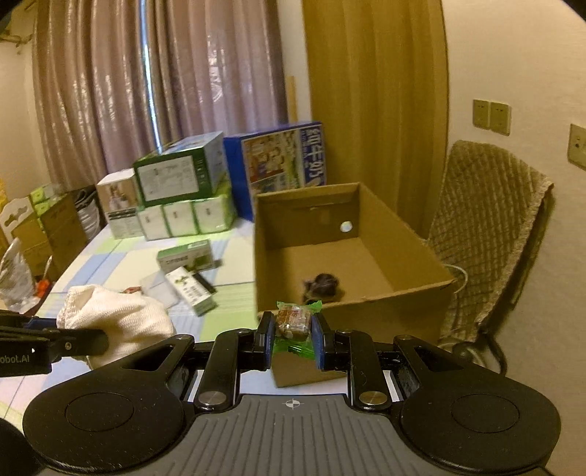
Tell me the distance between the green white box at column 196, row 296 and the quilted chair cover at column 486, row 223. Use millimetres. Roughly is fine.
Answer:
760 mm.
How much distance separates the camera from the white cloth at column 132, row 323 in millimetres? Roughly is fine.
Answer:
165 mm.
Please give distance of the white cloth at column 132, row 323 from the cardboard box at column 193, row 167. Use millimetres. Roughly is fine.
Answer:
529 mm.
